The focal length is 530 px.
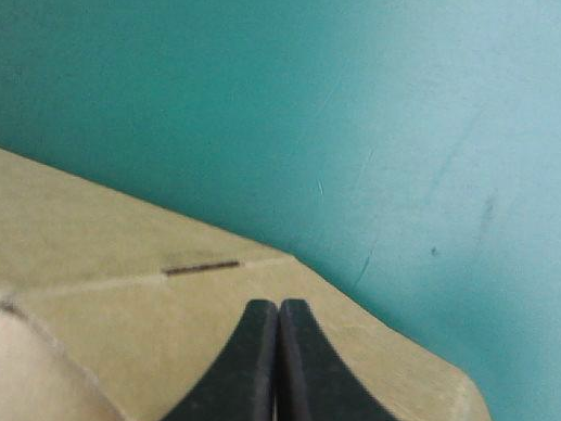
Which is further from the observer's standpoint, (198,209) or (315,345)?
(198,209)

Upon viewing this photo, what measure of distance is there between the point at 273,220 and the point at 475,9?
0.172m

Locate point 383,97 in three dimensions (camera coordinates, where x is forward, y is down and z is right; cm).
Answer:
(32.4, -6.9, 6.2)

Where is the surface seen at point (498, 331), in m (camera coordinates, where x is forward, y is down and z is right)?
(0.290, 0.064, 0.115)

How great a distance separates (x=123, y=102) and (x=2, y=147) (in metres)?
0.104

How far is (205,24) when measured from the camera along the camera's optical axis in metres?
0.365

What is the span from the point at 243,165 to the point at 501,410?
202 millimetres

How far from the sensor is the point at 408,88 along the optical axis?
32.0cm

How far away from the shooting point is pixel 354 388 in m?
0.084

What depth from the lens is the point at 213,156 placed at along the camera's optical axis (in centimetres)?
35.3

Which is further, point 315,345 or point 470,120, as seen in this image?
point 470,120

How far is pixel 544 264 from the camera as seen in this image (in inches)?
11.31

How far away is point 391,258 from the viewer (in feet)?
1.021

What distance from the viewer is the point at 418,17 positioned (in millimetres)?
324

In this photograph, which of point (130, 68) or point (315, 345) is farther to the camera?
point (130, 68)

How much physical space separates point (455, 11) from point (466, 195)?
4.34 inches

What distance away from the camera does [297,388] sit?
84mm

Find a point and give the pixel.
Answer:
[278,307]
